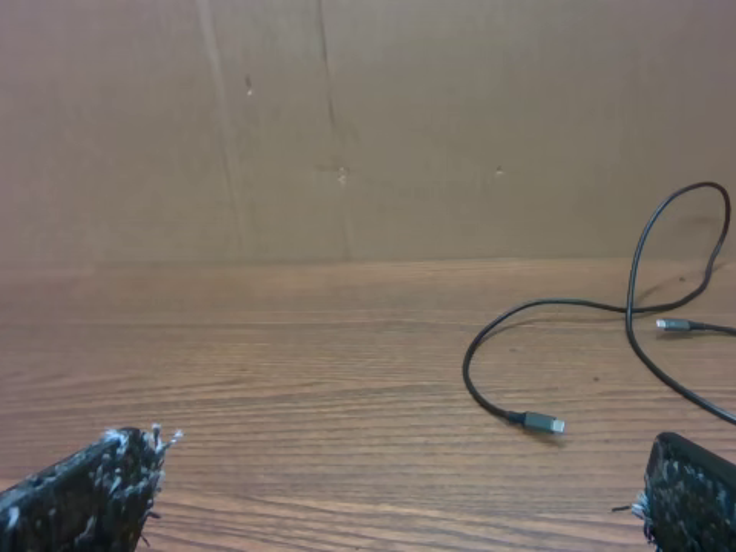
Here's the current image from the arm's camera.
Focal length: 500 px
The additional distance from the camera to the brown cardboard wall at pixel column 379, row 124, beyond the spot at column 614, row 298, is 8.4 centimeters.
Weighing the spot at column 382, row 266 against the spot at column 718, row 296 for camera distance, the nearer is the spot at column 718, row 296.
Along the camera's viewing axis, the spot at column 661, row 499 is 8.8 centimeters out.
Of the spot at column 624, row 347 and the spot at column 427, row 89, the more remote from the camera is the spot at column 427, row 89.
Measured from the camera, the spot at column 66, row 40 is 62.1 centimeters away.
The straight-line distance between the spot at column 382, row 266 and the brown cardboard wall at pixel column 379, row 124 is 17.3 centimeters.
